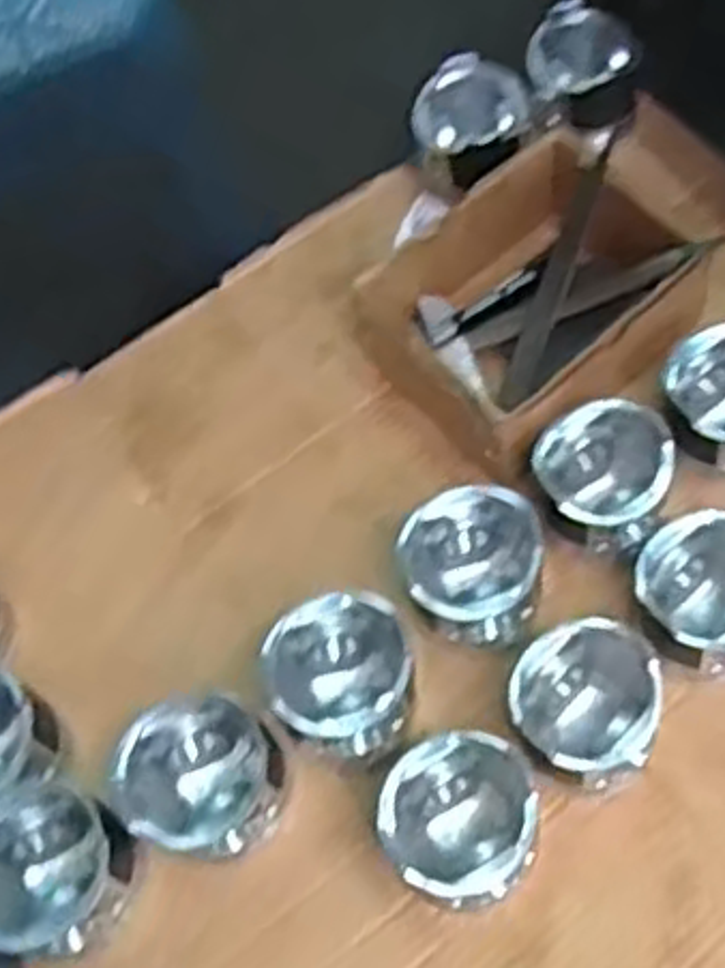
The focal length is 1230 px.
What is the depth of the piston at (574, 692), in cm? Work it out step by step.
Endpoints: (588, 617), (588, 789)
Physical span ≈ 9.9 cm
Span in the image = 789 − 617 = 172 px
Depth = focal length × physical span / span in the image = 1230 × 9.9 / 172 = 70.8 cm
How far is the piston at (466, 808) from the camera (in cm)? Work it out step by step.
Endpoints: (456, 729), (456, 908)
Physical span ≈ 9.9 cm
Span in the image = 908 − 729 = 179 px
Depth = focal length × physical span / span in the image = 1230 × 9.9 / 179 = 68.0 cm
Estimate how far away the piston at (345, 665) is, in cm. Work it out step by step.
Endpoints: (340, 591), (341, 758)
Physical span ≈ 9.7 cm
Span in the image = √((341 − 340)² + (758 − 591)²) = 167 px
Depth = focal length × physical span / span in the image = 1230 × 9.7 / 167 = 71.4 cm
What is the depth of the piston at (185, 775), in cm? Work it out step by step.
Endpoints: (107, 778), (285, 777)
Physical span ≈ 10.0 cm
Span in the image = √((285 − 107)² + (778 − 777)²) = 178 px
Depth = focal length × physical span / span in the image = 1230 × 10.0 / 178 = 69.1 cm
